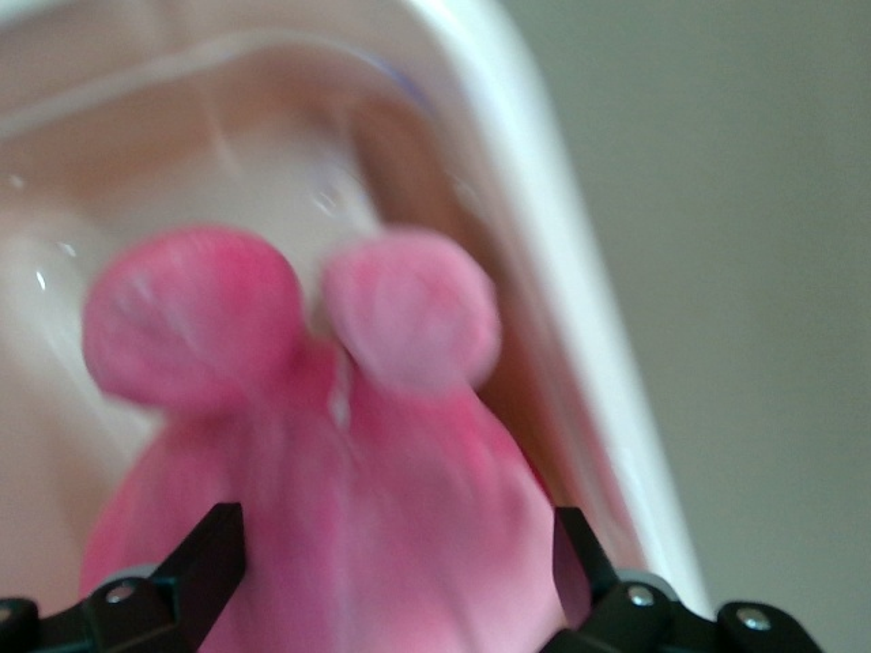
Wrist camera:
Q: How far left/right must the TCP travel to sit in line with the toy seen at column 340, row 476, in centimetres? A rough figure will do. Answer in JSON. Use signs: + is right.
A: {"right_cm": -2}
